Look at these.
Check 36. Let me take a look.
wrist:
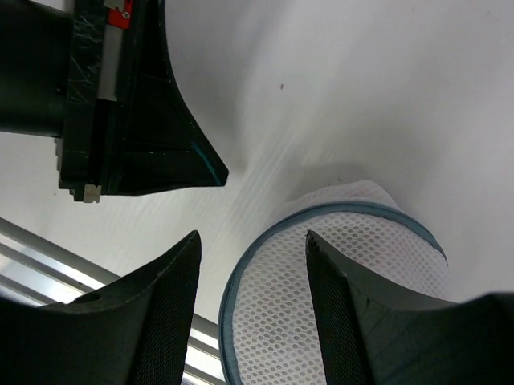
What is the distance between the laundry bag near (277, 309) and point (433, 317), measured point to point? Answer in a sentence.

As the crow flies, the laundry bag near (277, 309) to point (433, 317) is 147 millimetres.

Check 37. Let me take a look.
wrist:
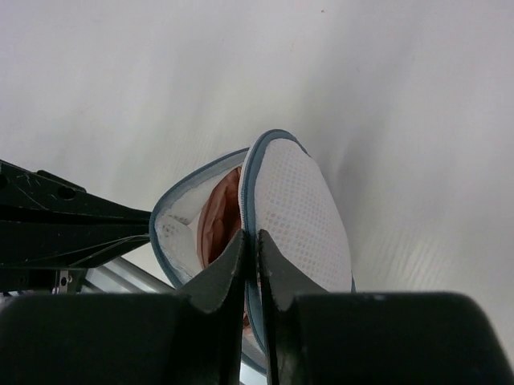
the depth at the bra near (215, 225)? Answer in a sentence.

The camera sees the bra near (215, 225) at a depth of 205 millimetres.

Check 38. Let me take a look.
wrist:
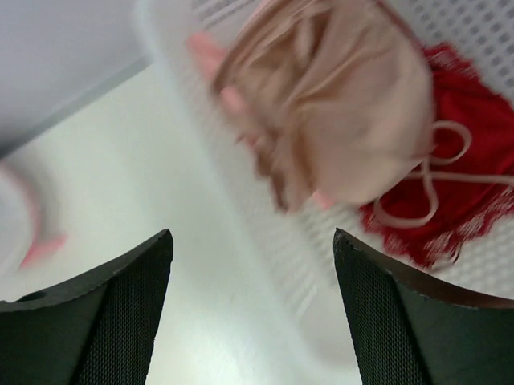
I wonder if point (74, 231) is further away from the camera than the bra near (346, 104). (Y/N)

Y

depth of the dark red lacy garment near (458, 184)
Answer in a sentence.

The camera is separated from the dark red lacy garment near (458, 184) by 253 millimetres.

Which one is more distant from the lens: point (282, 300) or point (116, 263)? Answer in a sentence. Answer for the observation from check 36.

Of point (282, 300) and point (116, 263), the one with the larger depth is point (116, 263).

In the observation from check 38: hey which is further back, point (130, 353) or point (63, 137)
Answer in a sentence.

Ranking point (130, 353) and point (63, 137) by depth, the farther comes out as point (63, 137).

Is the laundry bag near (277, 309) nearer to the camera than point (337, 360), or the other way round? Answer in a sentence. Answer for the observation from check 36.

Depth-wise, of point (337, 360) and the laundry bag near (277, 309), the nearer is point (337, 360).

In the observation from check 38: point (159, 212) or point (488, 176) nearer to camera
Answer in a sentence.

In the comparison between point (159, 212) and point (488, 176), the closer to the camera is point (488, 176).

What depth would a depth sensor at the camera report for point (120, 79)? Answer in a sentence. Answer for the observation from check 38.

Point (120, 79) appears at a camera distance of 376 millimetres.

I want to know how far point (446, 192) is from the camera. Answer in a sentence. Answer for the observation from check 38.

From the lens, point (446, 192) is about 255 millimetres away.

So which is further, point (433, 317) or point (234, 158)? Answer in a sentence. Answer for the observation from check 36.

When point (433, 317) and point (234, 158) are compared by camera distance, the farther is point (234, 158).

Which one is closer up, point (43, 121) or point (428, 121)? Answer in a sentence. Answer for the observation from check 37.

Point (43, 121) and point (428, 121) differ in depth, and the closer of them is point (428, 121).

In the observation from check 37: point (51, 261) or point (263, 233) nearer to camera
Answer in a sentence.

Between point (51, 261) and point (263, 233), the one that comes first in depth is point (263, 233).

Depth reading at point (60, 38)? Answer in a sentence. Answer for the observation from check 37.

Point (60, 38) has a depth from the camera of 455 millimetres.

